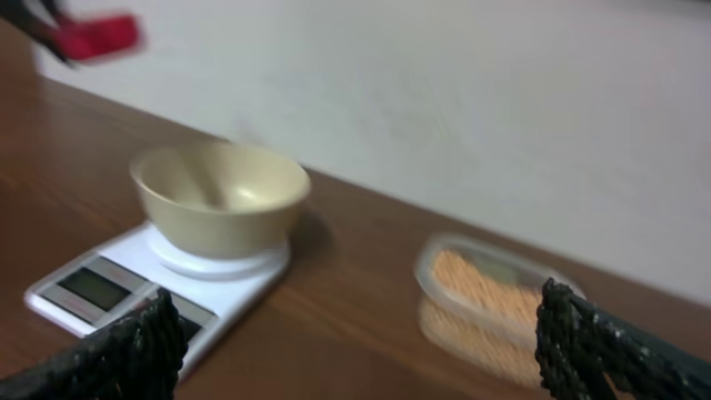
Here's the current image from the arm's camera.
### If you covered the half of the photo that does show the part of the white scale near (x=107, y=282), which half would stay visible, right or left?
right

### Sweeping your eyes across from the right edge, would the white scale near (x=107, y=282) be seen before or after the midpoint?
after

